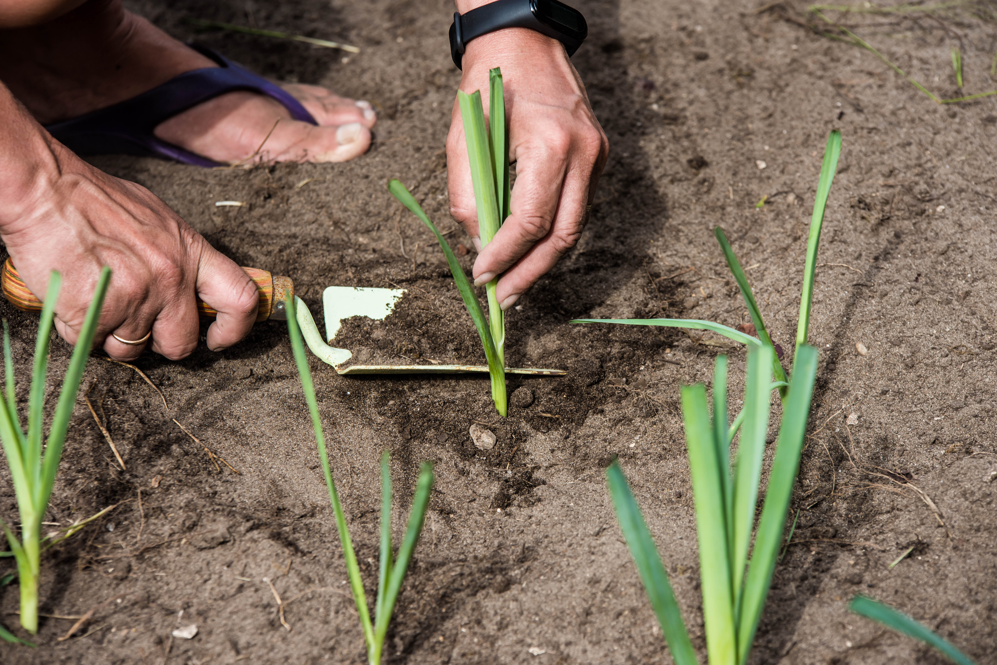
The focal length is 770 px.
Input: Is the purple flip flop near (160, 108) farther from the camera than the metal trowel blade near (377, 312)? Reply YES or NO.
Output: YES
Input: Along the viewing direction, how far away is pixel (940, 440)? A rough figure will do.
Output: 39cm or so.
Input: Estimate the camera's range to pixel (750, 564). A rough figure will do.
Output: 28cm or so.
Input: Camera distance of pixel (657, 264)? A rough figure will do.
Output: I'd estimate 51cm.
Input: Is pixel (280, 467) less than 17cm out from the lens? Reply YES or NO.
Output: NO
